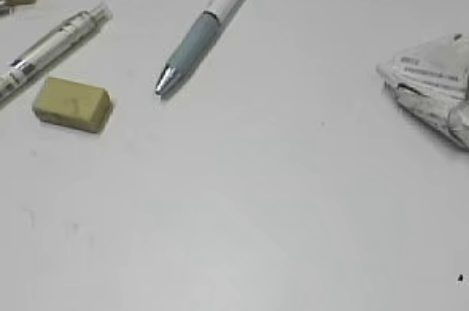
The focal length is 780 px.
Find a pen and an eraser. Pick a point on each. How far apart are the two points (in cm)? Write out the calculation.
Pen: pixel (73, 29), depth ≈ 41.6 cm
Eraser: pixel (67, 103), depth ≈ 39.0 cm
Offset across the image ≈ 4.4 cm
Depth offset = 41.6 - 39.0 = 2.6 cm
Total distance = √(offset across the image² + depth offset²) = √(4.4² + 2.6²) = 5.1 cm
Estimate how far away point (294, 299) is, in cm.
35.1
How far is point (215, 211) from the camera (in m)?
0.373
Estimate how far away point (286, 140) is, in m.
0.389
